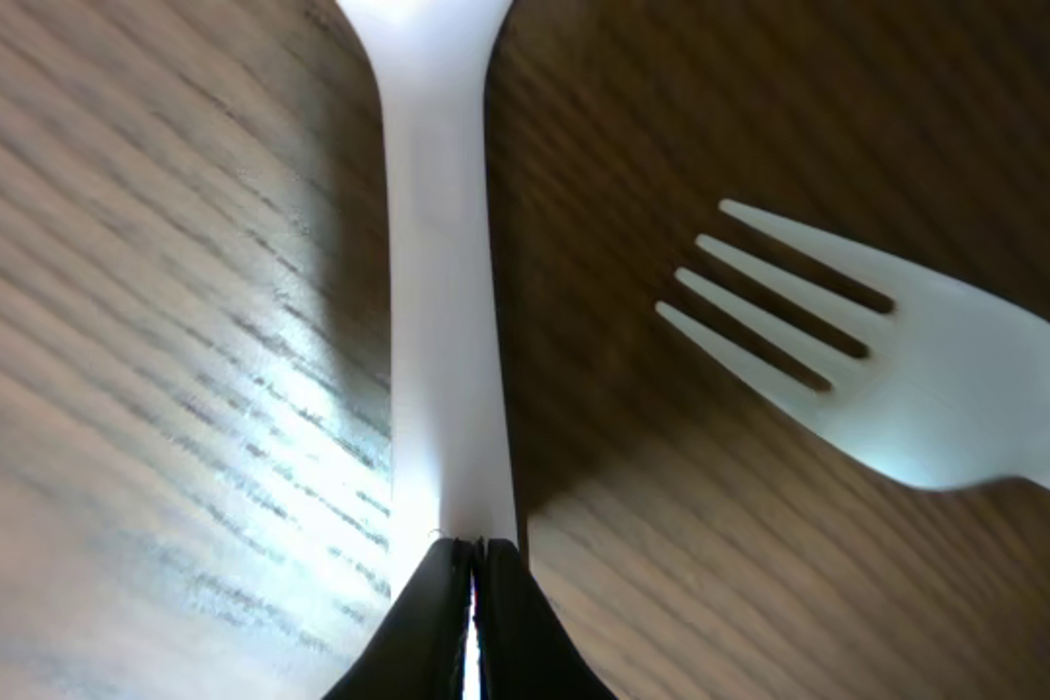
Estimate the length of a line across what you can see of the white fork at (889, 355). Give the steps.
Actual size: about 2.8 cm
Edges: (847, 451), (928, 270)
Apparent size = sqrt((928 - 847)^2 + (451 - 270)^2) = 198 px
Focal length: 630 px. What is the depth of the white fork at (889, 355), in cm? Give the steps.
Distance = focal length * actual size / apparent size = 630 * 2.8 / 198 = 8.9 cm
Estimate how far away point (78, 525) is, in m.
0.11
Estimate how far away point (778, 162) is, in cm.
8.0
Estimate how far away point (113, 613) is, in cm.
11.8
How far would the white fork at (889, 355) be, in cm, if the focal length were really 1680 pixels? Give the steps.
Distance = focal length * actual size / apparent size = 1680 * 2.8 / 198 = 23.8 cm
